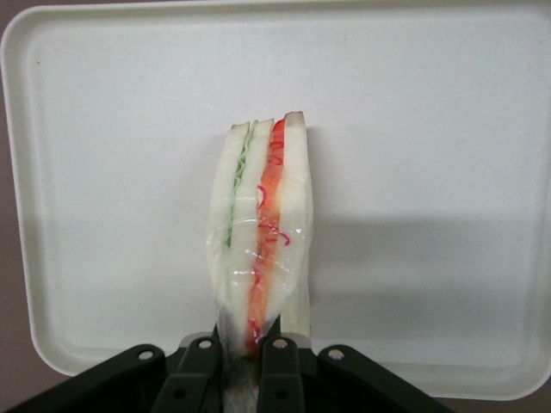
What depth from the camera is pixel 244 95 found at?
0.749 ft

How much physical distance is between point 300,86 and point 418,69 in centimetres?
7.8

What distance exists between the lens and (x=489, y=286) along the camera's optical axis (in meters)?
0.233

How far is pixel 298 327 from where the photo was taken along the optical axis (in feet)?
0.466

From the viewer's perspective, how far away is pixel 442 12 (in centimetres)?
21.2

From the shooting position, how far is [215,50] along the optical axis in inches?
8.88

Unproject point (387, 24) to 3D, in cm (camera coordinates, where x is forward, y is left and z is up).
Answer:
(21.5, -7.1, 12.1)

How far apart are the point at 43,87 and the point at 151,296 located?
171 mm

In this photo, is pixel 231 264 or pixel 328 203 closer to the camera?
pixel 231 264

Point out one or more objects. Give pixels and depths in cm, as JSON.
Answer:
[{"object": "sandwich", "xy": [263, 232], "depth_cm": 14.2}]

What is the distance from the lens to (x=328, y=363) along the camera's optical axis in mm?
105

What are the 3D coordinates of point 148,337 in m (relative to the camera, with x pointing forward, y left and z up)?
(0.259, 0.101, -0.099)

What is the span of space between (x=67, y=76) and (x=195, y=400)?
245 mm

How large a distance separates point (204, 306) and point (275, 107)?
15.5cm

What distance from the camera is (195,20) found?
0.224 metres

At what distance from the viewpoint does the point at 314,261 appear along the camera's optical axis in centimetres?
24.0

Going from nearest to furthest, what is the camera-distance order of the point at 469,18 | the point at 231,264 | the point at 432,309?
the point at 231,264, the point at 469,18, the point at 432,309
